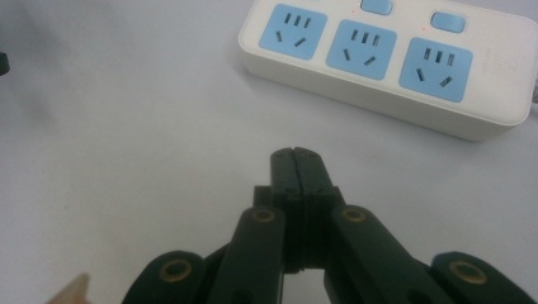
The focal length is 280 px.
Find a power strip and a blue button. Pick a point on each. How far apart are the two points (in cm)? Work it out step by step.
Power strip: pixel (428, 61), depth ≈ 15.4 cm
Blue button: pixel (447, 22), depth ≈ 16.0 cm
Difference in the image plane ≈ 2.9 cm
Depth difference = 16.0 - 15.4 = 0.6 cm
Distance = √(difference in the image plane² + depth difference²) = √(2.9² + 0.6²) = 3.0 cm
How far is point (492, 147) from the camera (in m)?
0.170
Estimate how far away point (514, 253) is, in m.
0.156
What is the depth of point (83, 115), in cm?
19.9
